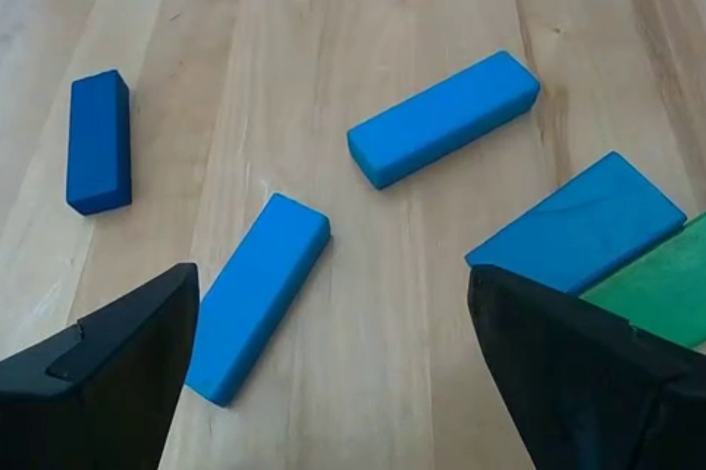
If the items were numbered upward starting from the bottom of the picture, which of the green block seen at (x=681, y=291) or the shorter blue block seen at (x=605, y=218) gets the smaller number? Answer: the green block
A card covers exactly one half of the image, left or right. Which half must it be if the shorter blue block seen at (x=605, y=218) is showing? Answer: left
